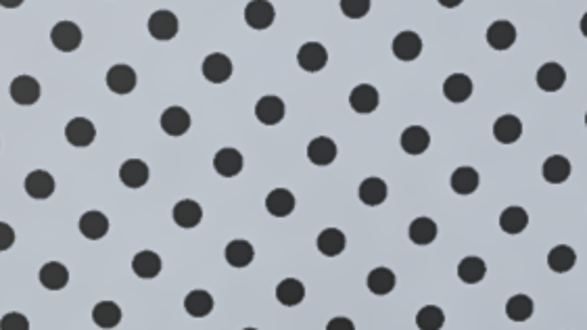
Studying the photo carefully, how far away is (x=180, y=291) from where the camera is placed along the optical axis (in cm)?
14.3

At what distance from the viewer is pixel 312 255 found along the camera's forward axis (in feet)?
0.474

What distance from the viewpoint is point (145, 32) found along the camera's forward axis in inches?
5.37

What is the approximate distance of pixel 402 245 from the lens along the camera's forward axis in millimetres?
146

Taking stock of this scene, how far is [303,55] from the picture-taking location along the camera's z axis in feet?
0.457

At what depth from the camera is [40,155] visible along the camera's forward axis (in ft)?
0.452

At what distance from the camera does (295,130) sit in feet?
0.462

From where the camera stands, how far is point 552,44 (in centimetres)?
14.3
